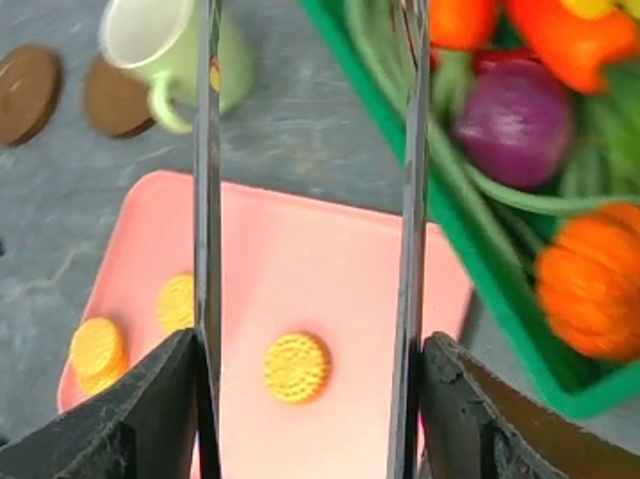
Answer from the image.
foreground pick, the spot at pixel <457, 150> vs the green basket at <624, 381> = green basket at <624, 381>
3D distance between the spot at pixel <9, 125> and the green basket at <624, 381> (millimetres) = 612
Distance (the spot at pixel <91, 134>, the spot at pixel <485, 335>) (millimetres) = 413
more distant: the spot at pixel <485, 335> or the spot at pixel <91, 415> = spot at pixel <485, 335>
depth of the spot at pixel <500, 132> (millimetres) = 386
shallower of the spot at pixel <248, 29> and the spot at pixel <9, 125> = spot at pixel <248, 29>
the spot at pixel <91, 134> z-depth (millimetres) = 646
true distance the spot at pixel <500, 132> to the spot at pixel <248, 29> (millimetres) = 285
